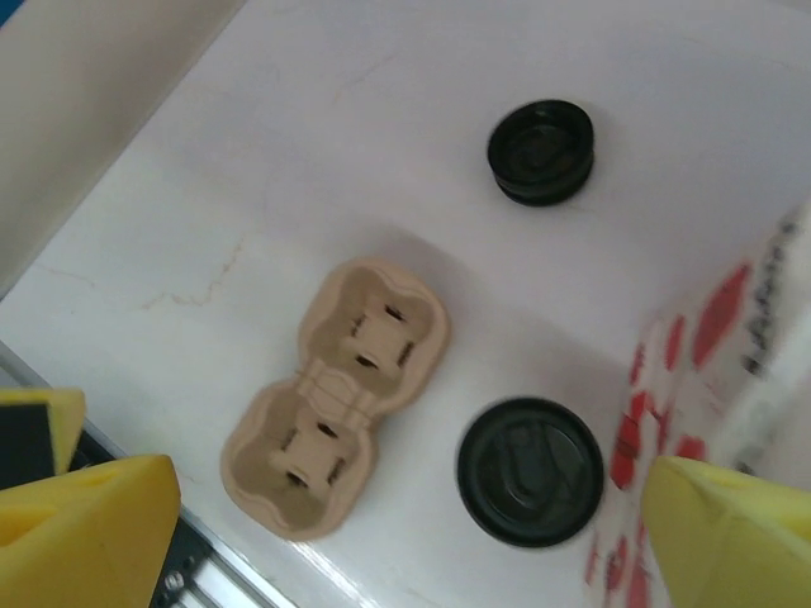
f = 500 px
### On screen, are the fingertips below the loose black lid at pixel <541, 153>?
Yes.

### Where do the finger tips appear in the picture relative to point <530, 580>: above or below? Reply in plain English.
The finger tips appear above point <530, 580> in the picture.

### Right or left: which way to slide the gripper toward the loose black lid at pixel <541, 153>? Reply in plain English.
Going by the photo, right.

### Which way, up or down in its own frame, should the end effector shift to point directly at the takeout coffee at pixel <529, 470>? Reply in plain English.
Move down.

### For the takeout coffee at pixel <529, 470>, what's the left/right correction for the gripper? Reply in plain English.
My estimate is 7.0cm to the right.

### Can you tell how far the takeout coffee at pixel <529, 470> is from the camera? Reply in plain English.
It's about 28.8cm away.

